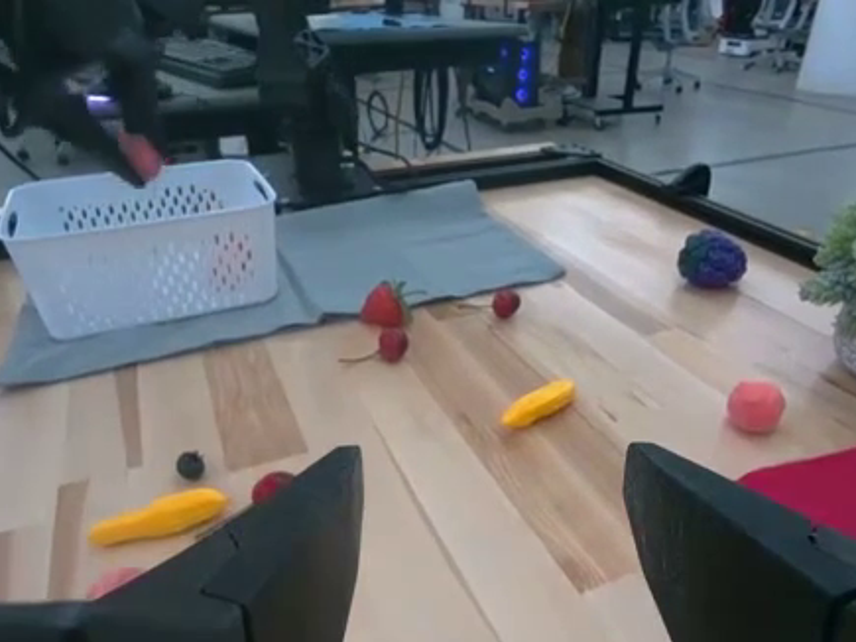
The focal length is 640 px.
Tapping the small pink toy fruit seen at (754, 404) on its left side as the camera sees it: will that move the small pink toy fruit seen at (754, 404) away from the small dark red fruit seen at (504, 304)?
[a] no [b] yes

[b]

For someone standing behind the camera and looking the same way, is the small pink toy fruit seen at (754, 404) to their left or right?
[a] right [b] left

[a]

